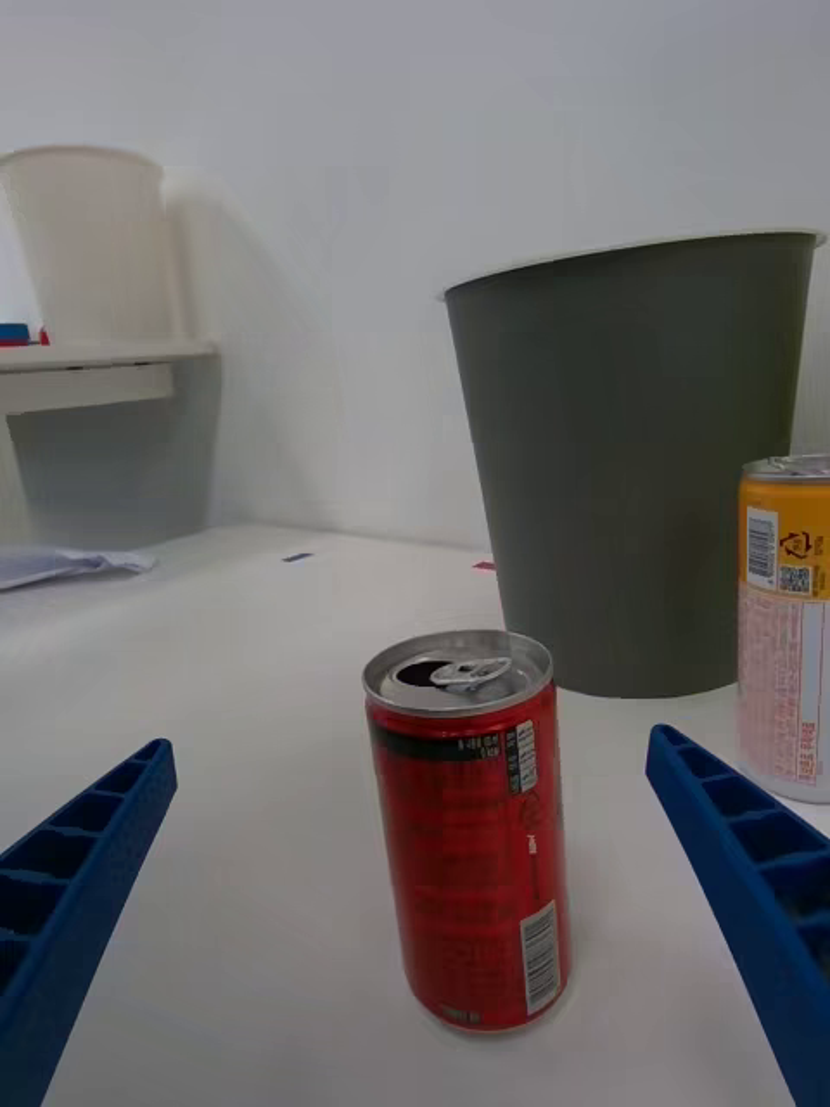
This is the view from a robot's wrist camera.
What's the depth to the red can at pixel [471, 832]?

16.8 cm

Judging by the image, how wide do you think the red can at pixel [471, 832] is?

4.8 cm

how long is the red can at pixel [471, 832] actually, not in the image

10.9 cm

